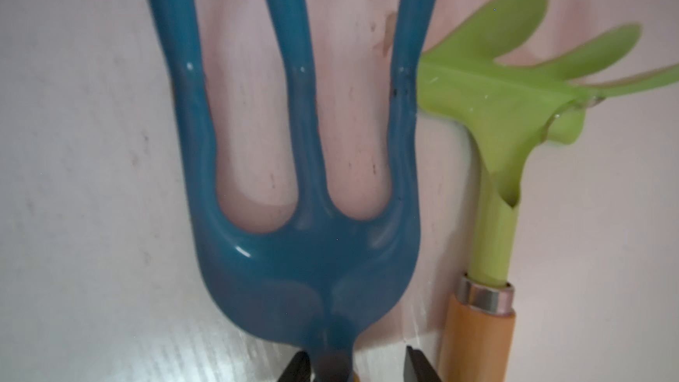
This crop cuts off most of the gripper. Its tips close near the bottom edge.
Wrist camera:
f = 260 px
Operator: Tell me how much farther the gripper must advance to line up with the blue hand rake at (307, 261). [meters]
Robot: 0.007 m.
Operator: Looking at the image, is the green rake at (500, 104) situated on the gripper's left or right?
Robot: Right.
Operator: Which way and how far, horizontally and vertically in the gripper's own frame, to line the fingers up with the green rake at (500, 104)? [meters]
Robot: Right by 0.047 m / up by 0.080 m.
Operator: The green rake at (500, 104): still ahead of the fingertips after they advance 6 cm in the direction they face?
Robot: No.
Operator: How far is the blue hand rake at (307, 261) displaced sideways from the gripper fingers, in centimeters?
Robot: Left by 1.8 cm.
